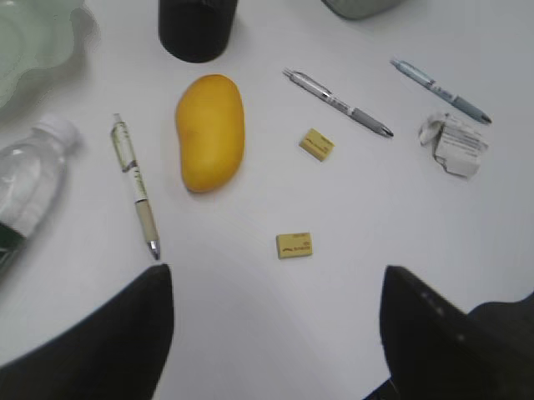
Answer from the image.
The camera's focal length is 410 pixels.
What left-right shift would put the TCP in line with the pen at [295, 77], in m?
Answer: Right: 0.027 meters.
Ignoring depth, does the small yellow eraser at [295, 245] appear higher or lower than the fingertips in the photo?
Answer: Higher.
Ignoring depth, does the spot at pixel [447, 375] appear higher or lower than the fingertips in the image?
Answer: Lower.
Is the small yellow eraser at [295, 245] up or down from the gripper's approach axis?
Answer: Down.
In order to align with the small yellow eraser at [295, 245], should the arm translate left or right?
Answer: Right.
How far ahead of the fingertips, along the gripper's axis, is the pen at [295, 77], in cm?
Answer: 37.3 centimeters.
